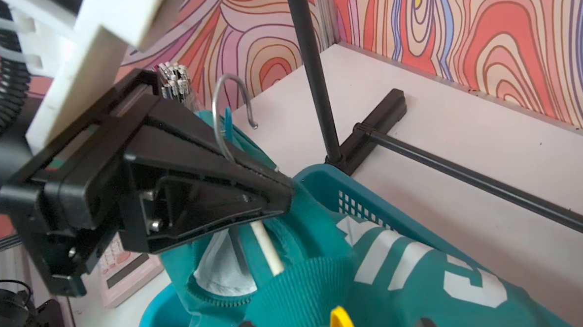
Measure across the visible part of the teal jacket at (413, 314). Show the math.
True span ≈ 22.4 cm
Endpoints: (192, 314), (542, 314)
Span in pixels = 542 - 192 = 350 px
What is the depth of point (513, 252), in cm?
41.2
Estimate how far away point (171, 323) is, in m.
0.339
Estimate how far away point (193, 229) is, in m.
0.179
